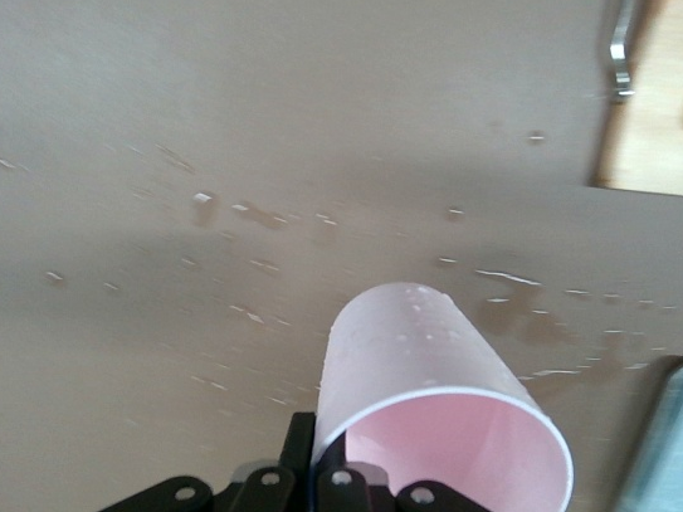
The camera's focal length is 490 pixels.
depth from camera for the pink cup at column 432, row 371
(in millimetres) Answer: Roughly 128 millimetres from the viewpoint.
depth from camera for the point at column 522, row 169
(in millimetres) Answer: Roughly 353 millimetres from the viewpoint.
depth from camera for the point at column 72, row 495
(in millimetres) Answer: Roughly 382 millimetres from the viewpoint.
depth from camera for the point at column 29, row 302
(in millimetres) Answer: Roughly 339 millimetres from the viewpoint.
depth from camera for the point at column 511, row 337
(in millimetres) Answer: Roughly 388 millimetres from the viewpoint.
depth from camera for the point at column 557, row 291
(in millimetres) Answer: Roughly 382 millimetres from the viewpoint.
